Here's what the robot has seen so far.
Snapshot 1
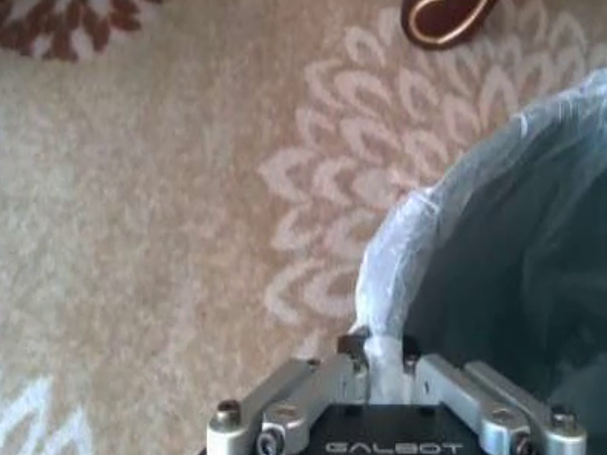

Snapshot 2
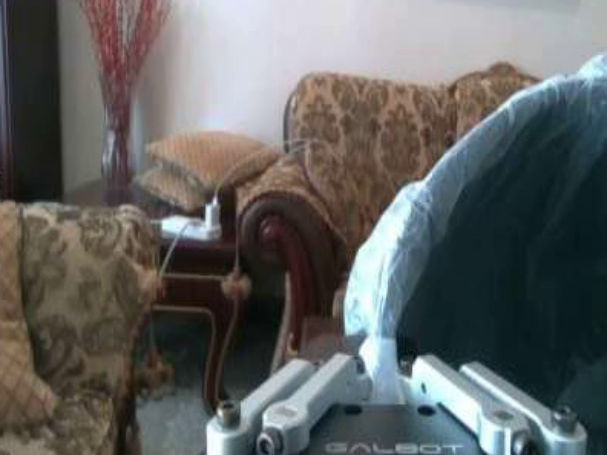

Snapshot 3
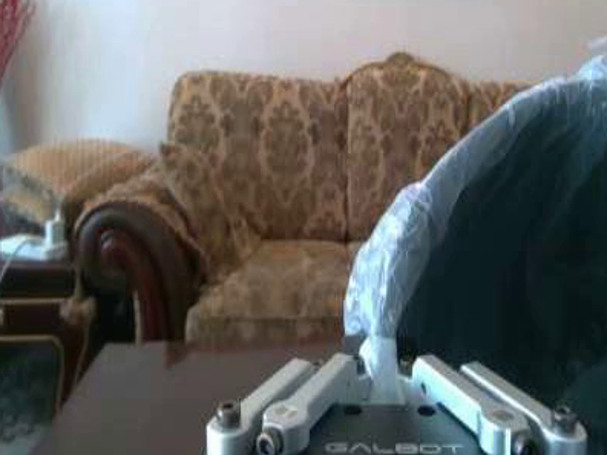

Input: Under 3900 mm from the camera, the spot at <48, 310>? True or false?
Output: True
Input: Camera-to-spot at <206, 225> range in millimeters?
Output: I'd estimate 1679 mm.
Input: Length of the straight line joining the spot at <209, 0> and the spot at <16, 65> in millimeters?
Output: Straight line: 900 mm.
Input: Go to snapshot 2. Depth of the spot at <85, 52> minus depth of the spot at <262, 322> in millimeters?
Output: 690 mm more distance.
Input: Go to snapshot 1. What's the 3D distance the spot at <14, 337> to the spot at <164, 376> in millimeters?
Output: 144 mm
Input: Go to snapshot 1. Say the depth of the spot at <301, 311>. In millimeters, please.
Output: Roughly 483 mm.
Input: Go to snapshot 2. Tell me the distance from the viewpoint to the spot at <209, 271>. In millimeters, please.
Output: Depth: 1800 mm.
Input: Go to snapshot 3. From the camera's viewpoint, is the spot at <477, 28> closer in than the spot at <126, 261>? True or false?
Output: False
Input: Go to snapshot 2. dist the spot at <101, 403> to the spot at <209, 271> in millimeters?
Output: 757 mm
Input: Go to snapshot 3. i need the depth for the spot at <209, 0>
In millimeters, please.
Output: That's 2326 mm.
